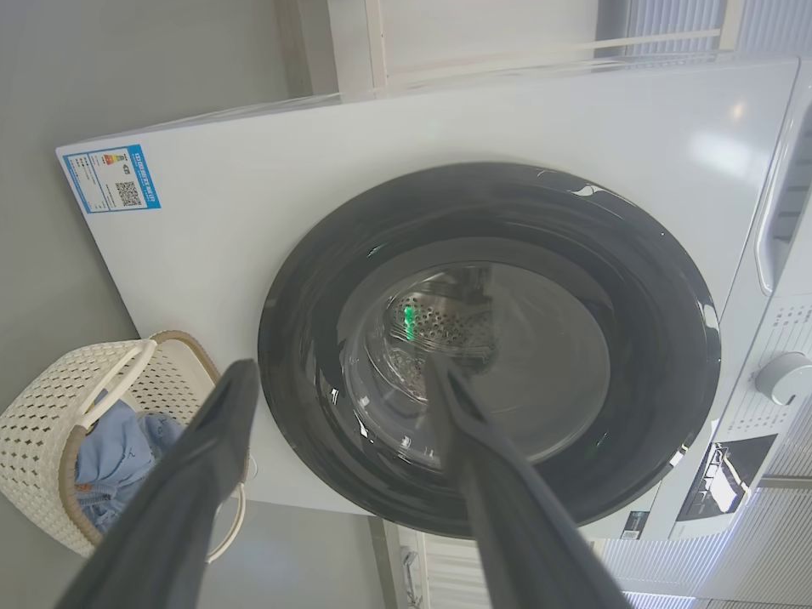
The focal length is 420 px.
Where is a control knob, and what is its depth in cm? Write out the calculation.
Position in the image: (786, 377)
Opposite edges: (765, 396), (811, 359)
Span in the image = √((811 - 765)² + (396 - 359)²) = 59 px
Real span ≈ 5.2 cm
Depth = focal length · real span / span in the image = 420 · 5.2 / 59 = 37.0 cm
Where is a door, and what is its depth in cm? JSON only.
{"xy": [531, 380], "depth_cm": 48.3}
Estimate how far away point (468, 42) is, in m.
0.85
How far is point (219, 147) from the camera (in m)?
0.40
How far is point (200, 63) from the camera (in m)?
0.71
